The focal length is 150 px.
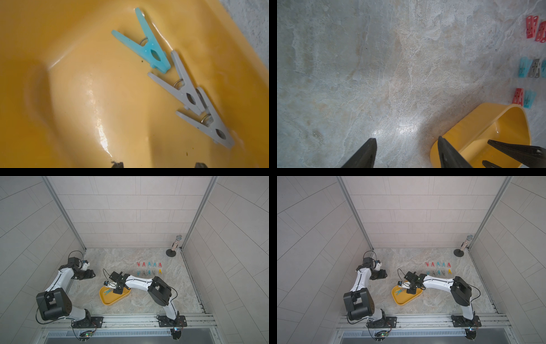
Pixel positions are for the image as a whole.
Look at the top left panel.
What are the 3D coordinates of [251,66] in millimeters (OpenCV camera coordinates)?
(61, -8, 70)

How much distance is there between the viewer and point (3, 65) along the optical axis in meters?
0.12

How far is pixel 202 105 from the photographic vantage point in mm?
133

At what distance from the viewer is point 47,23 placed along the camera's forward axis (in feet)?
0.39

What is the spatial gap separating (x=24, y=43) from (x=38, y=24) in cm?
1.7

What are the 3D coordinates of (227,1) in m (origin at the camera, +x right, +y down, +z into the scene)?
(0.093, -0.077, 0.137)

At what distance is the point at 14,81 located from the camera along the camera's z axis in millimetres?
137

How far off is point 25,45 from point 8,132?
6.1 centimetres

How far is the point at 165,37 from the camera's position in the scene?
5.39 inches

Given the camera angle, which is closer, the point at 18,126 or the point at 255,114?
the point at 255,114

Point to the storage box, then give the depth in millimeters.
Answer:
[18,56], 128 millimeters

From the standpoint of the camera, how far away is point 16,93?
0.14 metres

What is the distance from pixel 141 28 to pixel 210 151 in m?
0.13

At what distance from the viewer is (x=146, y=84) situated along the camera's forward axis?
0.14 m

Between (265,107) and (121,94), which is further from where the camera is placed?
(121,94)

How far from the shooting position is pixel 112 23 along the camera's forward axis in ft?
0.48

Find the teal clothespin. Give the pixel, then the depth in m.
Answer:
[147, 49], 0.130 m

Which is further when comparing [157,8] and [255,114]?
[157,8]

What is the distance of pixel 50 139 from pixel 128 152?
0.229 ft
